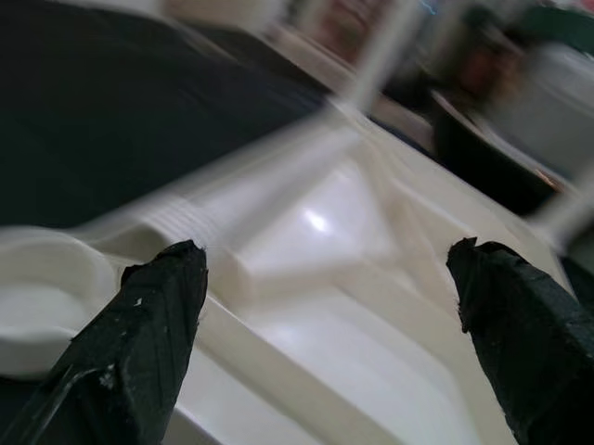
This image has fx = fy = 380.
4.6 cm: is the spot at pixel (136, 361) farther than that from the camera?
yes

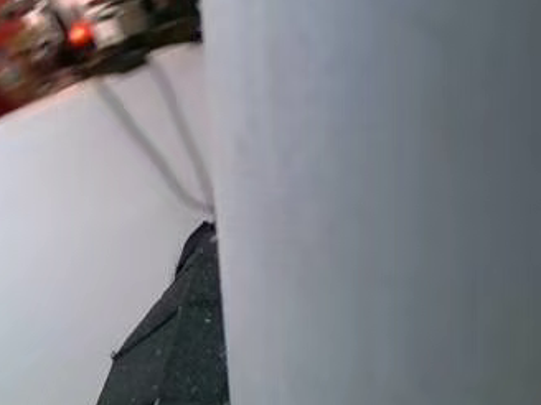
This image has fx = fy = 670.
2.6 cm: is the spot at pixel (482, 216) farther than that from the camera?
yes

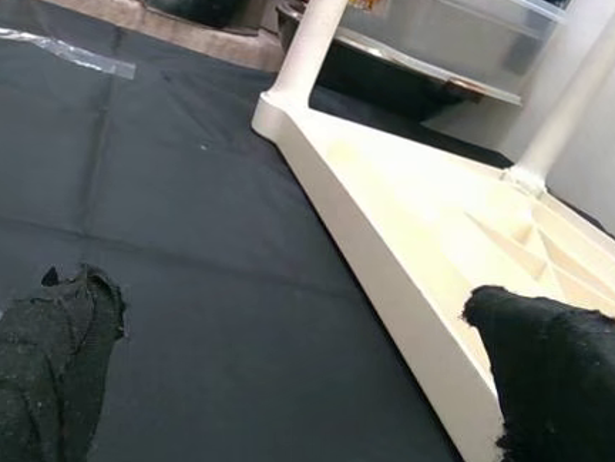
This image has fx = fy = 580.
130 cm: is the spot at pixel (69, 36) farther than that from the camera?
no

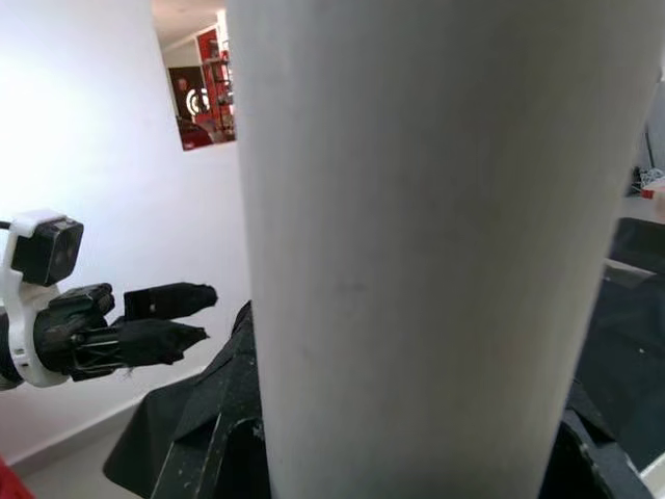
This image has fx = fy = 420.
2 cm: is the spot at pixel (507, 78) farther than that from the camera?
yes

